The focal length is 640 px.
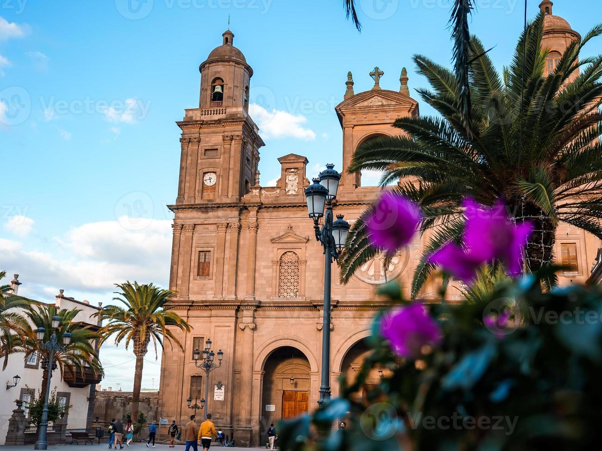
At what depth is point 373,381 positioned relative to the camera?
32112mm

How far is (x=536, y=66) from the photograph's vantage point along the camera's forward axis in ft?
42.6

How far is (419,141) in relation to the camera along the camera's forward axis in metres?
14.1

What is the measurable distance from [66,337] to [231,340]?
10.0 m

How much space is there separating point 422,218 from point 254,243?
72.4 feet

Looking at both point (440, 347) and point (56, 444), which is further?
point (56, 444)

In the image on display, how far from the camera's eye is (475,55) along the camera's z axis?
13374 millimetres

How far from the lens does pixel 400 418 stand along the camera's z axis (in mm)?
2166

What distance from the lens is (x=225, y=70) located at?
37916mm

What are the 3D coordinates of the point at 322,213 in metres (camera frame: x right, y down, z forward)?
(0.41, -0.24, 12.46)

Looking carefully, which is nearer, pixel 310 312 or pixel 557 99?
pixel 557 99

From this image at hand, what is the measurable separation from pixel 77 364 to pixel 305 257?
12772 millimetres

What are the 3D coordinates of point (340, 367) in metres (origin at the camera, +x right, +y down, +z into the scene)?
(2.01, 7.21, 32.74)

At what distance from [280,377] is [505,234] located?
33.1 metres

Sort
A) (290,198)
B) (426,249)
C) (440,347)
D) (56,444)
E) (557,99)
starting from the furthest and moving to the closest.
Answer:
(290,198)
(56,444)
(426,249)
(557,99)
(440,347)

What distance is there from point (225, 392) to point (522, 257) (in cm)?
2302

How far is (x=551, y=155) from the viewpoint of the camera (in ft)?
42.7

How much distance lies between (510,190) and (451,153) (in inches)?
55.5

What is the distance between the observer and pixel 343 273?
16.0 meters

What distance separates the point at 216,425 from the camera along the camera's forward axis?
3172 cm

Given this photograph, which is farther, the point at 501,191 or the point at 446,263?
the point at 501,191

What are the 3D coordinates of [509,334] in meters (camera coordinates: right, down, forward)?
(0.66, 0.35, 2.04)

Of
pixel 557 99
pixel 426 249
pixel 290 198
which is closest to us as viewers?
pixel 557 99
